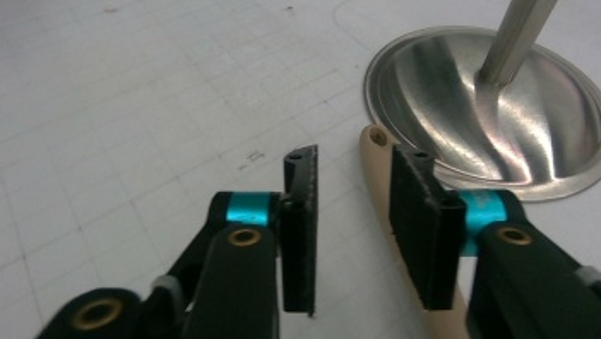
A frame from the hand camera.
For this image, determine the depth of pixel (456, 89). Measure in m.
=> Approximately 0.212 m.
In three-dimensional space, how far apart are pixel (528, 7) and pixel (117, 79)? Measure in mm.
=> Approximately 233 mm.
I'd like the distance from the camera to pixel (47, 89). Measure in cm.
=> Approximately 23.3 cm.
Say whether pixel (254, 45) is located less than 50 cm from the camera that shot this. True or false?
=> True.
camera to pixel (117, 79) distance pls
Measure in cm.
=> Approximately 23.7 cm.
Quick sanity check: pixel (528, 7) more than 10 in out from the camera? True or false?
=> False.
